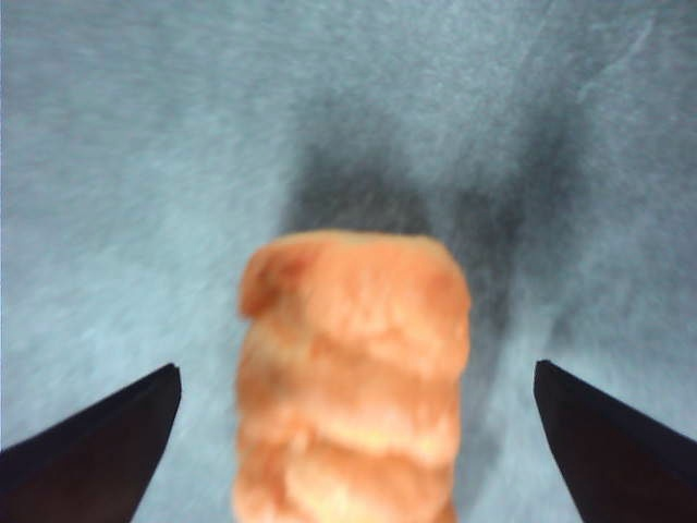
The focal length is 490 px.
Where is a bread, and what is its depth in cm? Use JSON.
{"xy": [354, 381], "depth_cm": 10.0}
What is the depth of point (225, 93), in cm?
14.3
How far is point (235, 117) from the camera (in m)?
0.144
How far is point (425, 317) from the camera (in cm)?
10.1
